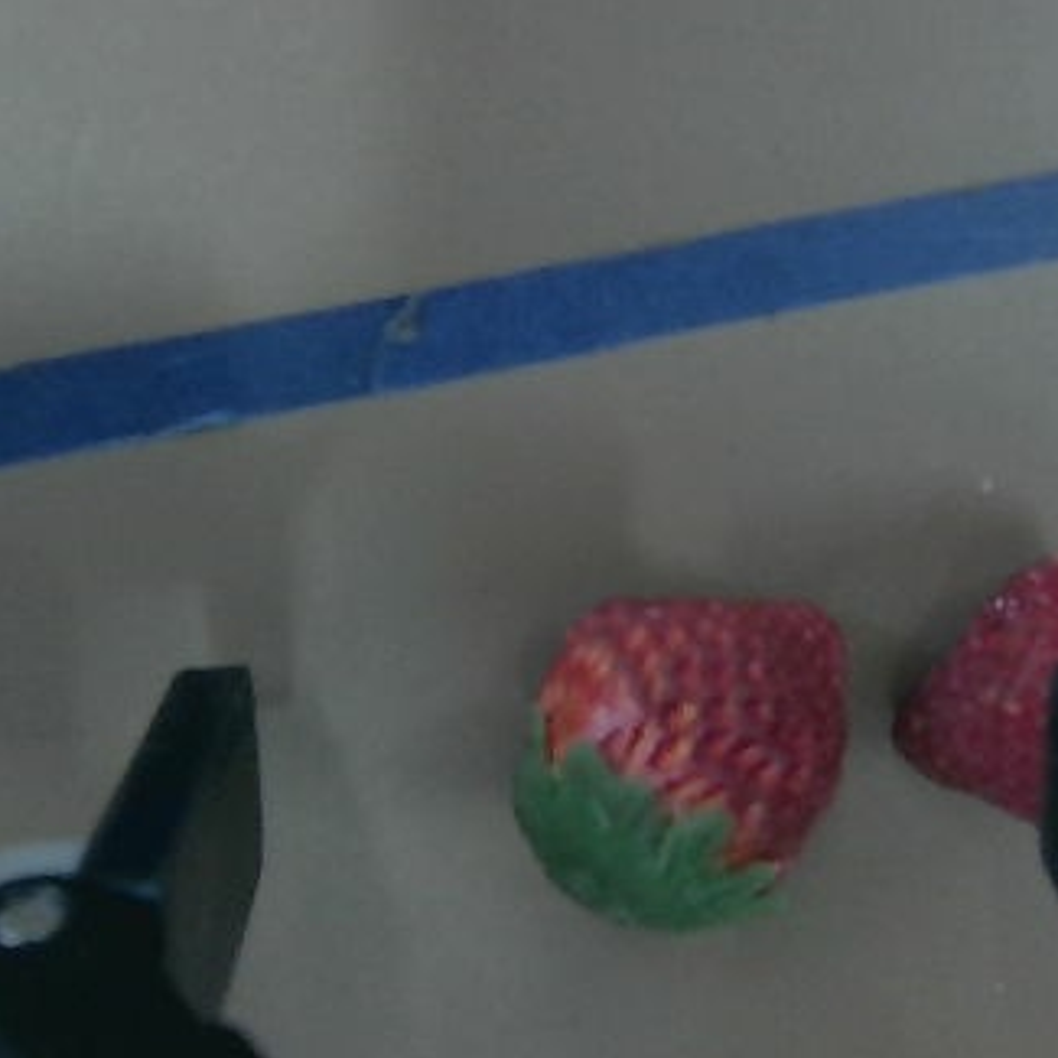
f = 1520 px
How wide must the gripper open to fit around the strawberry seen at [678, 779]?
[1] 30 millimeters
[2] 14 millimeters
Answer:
[1] 30 millimeters
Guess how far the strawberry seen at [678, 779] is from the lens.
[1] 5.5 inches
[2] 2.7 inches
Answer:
[1] 5.5 inches
